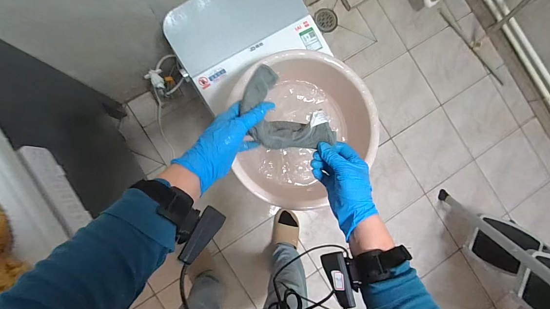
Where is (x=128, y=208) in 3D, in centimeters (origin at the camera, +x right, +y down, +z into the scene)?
(-14.2, 5.2, 26.7)

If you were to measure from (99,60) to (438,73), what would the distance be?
1.344 m

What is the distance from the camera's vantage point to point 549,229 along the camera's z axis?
133.1 centimetres

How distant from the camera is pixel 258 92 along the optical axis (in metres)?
0.394

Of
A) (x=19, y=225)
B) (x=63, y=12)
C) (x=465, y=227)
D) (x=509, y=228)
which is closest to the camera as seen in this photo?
(x=19, y=225)

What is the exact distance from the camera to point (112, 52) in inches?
32.72

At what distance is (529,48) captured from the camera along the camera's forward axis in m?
1.101

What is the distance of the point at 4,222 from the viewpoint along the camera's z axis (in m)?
0.352

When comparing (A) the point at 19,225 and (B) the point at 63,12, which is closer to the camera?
(A) the point at 19,225

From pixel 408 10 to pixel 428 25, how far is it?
0.374 feet

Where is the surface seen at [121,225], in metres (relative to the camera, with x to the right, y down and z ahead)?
(-0.139, 0.064, 0.249)

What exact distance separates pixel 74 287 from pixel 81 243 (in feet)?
0.120

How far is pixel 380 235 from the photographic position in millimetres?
367

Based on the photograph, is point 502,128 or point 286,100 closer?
point 286,100

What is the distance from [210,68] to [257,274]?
2.785ft

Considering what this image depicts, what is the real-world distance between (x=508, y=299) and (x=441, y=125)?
79.0 centimetres

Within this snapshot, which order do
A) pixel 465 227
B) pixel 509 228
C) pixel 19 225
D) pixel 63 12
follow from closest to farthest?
1. pixel 19 225
2. pixel 63 12
3. pixel 509 228
4. pixel 465 227

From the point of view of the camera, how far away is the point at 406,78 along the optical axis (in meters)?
1.251

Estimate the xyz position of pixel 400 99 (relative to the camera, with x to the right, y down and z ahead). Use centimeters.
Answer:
(56.9, -25.1, 124.7)

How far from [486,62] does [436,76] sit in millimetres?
235

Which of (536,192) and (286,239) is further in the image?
(536,192)

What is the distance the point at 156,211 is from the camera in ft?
0.929

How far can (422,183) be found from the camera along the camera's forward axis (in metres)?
1.278
